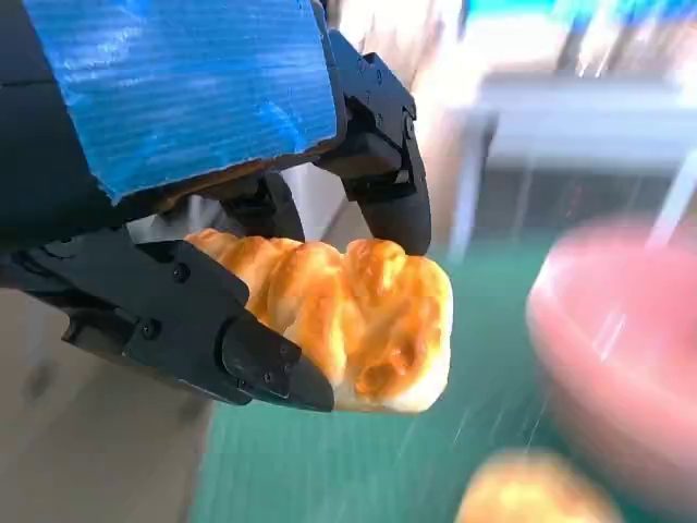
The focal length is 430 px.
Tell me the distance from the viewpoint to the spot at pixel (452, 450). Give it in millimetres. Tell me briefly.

Roughly 300 mm.

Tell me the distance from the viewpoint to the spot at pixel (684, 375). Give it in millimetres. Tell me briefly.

Roughly 300 mm.

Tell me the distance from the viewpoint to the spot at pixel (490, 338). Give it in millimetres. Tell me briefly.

Roughly 403 mm.

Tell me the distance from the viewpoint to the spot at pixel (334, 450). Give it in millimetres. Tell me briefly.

Roughly 301 mm.

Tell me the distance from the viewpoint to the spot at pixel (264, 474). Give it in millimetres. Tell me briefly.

Roughly 287 mm.

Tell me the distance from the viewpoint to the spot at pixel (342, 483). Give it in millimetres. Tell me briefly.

Roughly 281 mm.

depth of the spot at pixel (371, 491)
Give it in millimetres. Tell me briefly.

Looks like 275 mm.

